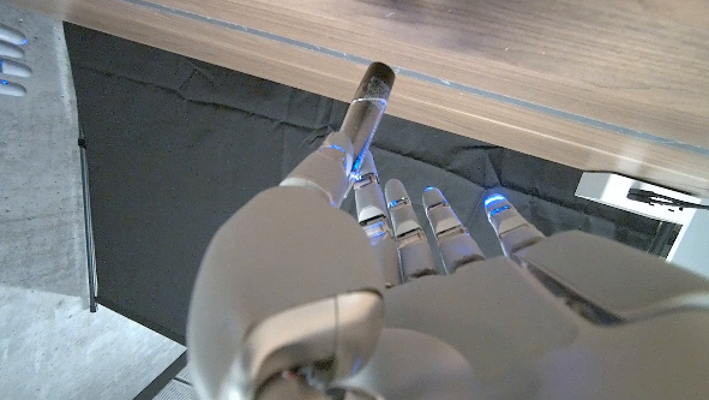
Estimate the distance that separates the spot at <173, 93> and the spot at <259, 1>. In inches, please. My estimate is 24 inches.
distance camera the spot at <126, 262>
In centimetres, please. Depth: 89 centimetres.
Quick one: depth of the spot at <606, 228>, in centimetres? Estimated at 60 centimetres.
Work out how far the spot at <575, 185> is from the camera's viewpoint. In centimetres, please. Roughly 59 centimetres from the viewpoint.
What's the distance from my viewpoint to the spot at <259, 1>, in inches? That's 9 inches.
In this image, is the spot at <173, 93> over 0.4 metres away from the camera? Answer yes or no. Yes.
